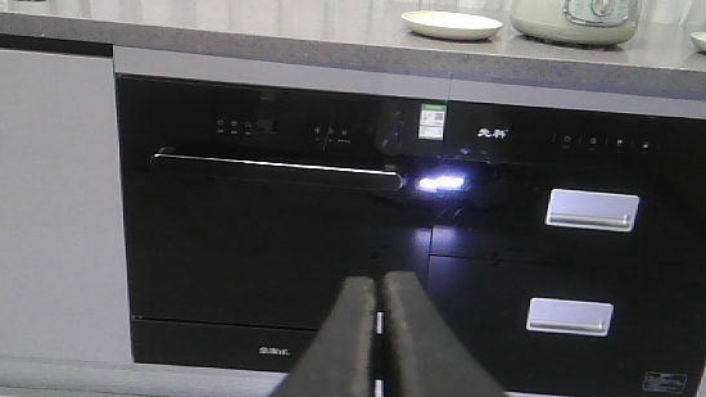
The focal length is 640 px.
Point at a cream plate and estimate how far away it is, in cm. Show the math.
Position in the image: (470, 30)
Edge pixels: (405, 22), (499, 29)
Size in the image = √((499 - 405)² + (29 - 22)²) = 94 px
Physical size ≈ 17.3 cm
Depth = focal length · physical size / size in the image = 640 · 17.3 / 94 = 117.8 cm
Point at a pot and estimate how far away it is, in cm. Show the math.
Position in the image: (587, 8)
Edge pixels: (514, 1), (639, 10)
Size in the image = √((639 - 514)² + (10 - 1)²) = 125 px
Physical size ≈ 22.9 cm
Depth = focal length · physical size / size in the image = 640 · 22.9 / 125 = 117.2 cm
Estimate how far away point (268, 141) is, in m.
1.156
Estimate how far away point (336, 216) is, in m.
1.202
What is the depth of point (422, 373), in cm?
8.3
